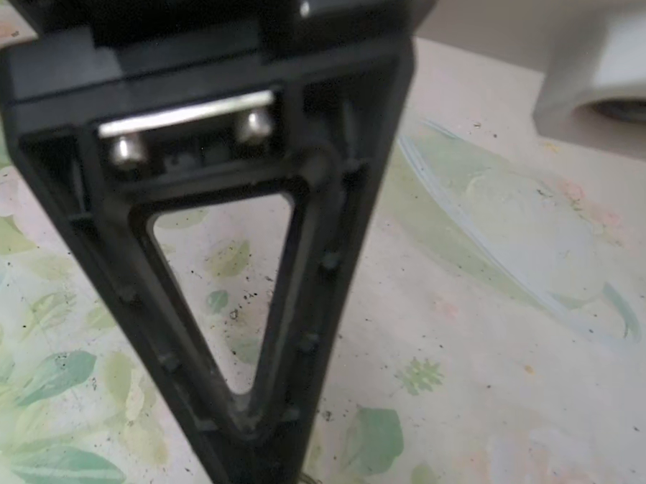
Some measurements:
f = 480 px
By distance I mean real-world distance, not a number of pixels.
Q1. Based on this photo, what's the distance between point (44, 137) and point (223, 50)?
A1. Estimated: 2.9cm.

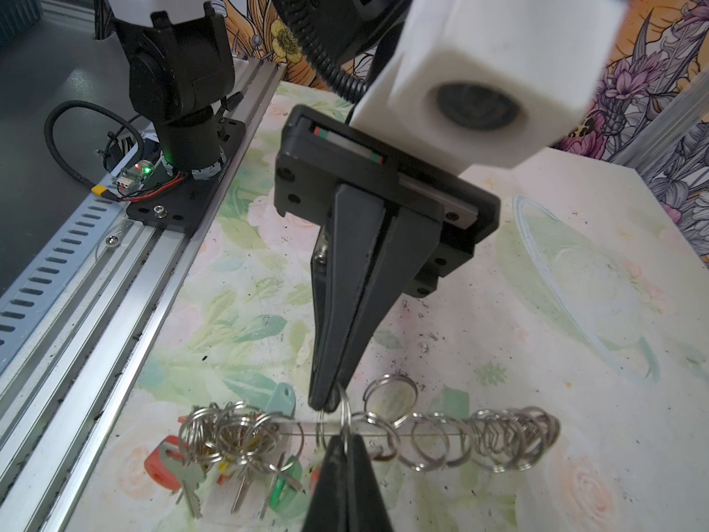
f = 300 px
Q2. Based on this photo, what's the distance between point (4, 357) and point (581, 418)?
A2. Estimated: 49.6cm.

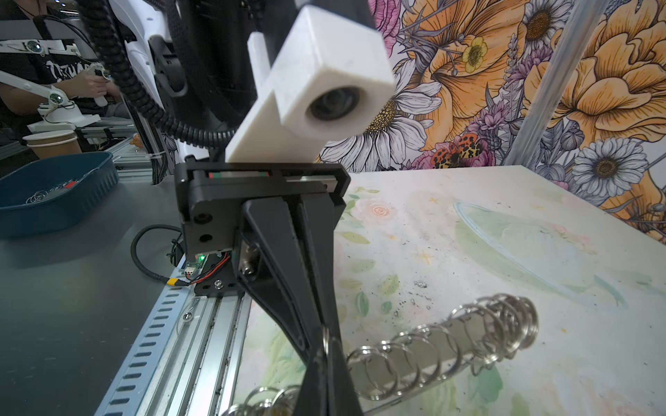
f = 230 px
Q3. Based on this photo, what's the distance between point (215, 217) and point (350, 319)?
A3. Estimated: 23.9cm.

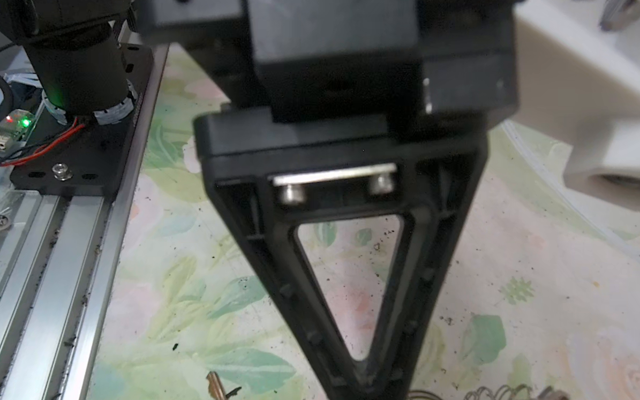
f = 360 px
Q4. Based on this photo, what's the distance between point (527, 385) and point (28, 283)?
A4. Estimated: 34.6cm.

